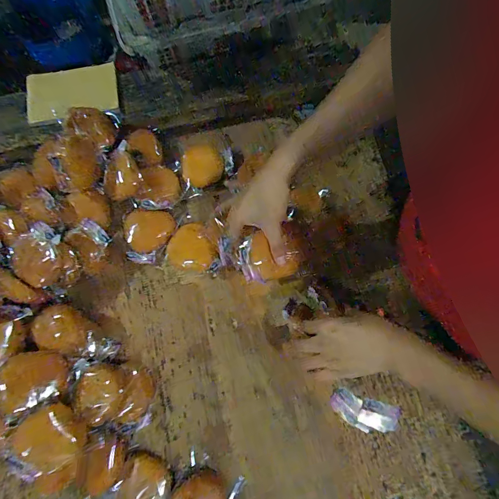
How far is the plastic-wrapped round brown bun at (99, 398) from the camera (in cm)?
49.7
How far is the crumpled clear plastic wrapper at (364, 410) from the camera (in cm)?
51.5
